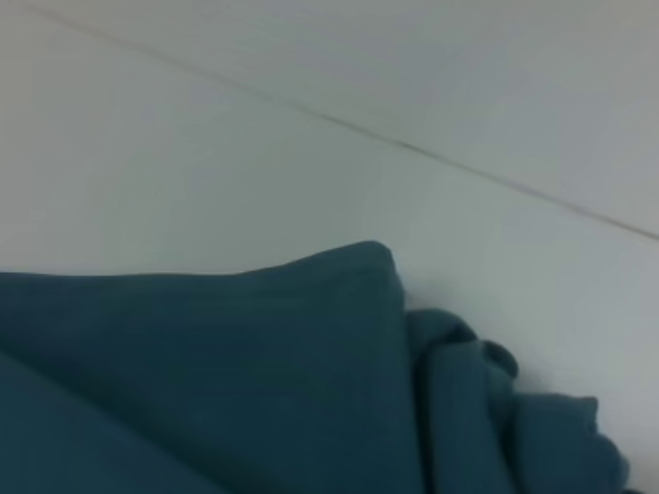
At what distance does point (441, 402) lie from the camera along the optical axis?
280mm

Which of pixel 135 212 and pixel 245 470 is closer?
pixel 245 470

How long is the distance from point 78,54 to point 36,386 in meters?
0.171

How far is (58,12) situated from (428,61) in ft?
0.534

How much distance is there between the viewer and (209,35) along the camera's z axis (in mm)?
417

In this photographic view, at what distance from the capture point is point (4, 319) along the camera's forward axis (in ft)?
1.037

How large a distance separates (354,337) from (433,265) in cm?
4.4

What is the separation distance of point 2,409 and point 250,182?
4.66 inches

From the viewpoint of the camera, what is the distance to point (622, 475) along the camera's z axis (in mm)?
268

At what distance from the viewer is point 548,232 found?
0.332 metres

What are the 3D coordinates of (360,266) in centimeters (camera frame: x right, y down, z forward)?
(1.0, 0.6, 31.2)

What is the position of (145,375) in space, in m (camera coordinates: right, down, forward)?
(-0.056, 0.039, 0.298)

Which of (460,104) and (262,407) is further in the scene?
(460,104)

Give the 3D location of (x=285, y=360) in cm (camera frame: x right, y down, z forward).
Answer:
(-1.3, 3.4, 29.7)

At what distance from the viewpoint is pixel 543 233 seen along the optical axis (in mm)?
332

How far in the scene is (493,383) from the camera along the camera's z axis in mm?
285

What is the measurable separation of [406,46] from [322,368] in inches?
6.47

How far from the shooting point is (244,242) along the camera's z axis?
13.23 inches

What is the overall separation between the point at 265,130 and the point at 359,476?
0.152m

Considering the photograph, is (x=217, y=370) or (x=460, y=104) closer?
(x=217, y=370)

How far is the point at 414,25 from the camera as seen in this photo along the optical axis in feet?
1.358
